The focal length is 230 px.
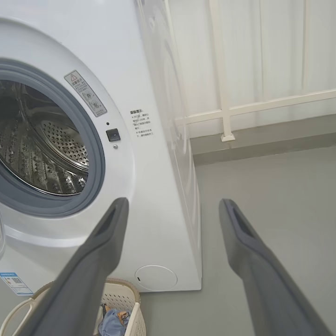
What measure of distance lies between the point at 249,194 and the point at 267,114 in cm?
49.0

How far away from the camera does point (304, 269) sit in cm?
57.3

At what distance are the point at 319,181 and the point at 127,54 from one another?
33.31 inches

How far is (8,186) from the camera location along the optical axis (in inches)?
19.71

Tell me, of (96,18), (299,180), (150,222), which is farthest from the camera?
(299,180)

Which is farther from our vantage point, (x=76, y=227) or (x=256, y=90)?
(x=256, y=90)

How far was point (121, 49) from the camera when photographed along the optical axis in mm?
314

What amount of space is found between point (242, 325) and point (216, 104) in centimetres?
88.0

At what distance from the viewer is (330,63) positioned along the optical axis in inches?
37.42

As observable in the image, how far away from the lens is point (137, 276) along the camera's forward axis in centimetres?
56.3

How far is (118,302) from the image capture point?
52.6cm

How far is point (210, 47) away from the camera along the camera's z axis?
38.17 inches

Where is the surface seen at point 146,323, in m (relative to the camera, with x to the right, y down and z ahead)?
(-0.050, 0.373, 0.542)

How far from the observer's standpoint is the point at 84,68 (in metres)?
0.346

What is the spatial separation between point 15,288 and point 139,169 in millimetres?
601

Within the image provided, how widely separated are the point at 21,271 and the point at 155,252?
0.400 m

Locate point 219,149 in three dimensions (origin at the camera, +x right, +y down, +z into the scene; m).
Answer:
(0.239, -0.086, 1.063)

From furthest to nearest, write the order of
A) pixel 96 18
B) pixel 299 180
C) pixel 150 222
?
pixel 299 180 → pixel 150 222 → pixel 96 18

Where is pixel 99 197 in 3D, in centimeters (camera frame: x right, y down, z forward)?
(-14.4, 6.3, 48.0)

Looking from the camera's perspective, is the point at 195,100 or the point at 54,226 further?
the point at 195,100

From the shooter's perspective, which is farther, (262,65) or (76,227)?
(262,65)

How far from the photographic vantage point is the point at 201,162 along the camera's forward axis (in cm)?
108.6

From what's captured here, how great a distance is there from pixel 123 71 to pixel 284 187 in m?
0.770
